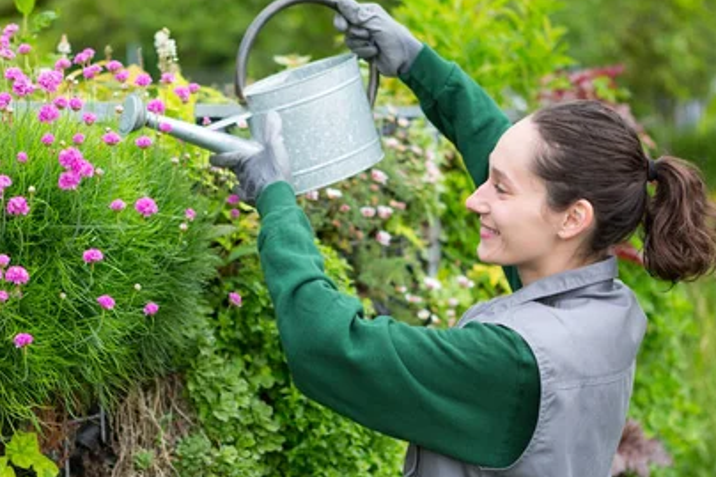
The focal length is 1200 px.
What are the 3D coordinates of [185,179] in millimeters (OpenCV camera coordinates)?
(-349, -118, 2418)

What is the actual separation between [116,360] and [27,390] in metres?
0.17

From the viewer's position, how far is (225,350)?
260cm

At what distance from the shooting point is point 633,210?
2.14m

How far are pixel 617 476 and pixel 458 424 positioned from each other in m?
2.16

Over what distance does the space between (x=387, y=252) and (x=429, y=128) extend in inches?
18.4

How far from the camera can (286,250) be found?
6.41ft

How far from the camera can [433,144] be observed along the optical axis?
3.48 m

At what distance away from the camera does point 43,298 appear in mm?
2112

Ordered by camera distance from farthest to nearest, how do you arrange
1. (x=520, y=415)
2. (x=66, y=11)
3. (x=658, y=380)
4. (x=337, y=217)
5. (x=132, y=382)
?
(x=66, y=11)
(x=658, y=380)
(x=337, y=217)
(x=132, y=382)
(x=520, y=415)

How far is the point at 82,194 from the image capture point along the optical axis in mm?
2165

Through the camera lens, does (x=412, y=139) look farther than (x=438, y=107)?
Yes

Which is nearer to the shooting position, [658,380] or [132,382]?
[132,382]

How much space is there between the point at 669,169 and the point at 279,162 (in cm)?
70

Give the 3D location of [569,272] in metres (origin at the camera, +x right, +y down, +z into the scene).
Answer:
(0.37, 0.06, 2.09)

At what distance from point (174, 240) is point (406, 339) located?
0.63m

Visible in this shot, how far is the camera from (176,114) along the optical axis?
2649 mm

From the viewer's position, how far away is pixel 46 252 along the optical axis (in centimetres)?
213

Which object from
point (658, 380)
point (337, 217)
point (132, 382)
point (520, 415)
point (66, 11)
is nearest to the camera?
point (520, 415)

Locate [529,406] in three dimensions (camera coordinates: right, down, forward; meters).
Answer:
(0.28, 0.27, 1.95)

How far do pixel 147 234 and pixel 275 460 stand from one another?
68 centimetres

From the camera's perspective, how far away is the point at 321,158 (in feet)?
7.32

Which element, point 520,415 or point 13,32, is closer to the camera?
point 520,415
